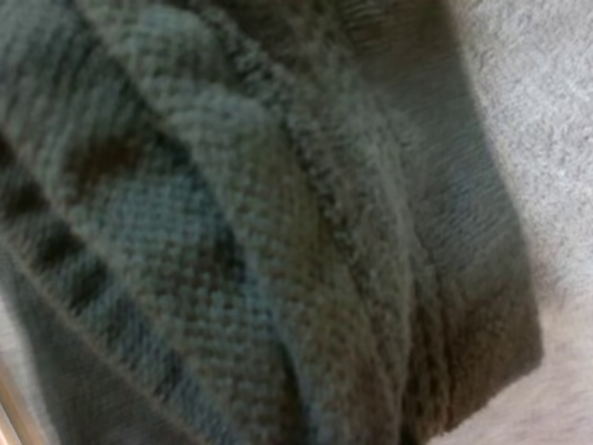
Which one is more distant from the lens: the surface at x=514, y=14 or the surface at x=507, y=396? The surface at x=507, y=396, it's more distant.
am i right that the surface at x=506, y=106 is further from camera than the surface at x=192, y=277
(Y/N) Y
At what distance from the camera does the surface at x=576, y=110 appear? 6.8 inches from the camera.
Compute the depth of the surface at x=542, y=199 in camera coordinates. Its depth is about 7.1 inches.
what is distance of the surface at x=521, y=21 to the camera Roughly 6.7 inches.
